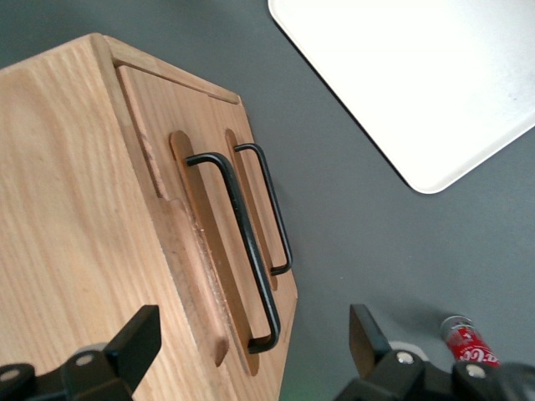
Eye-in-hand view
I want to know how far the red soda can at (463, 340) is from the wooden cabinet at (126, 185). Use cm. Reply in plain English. Approximately 51.6 cm.
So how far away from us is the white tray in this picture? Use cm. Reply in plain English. Looks like 45.0 cm.
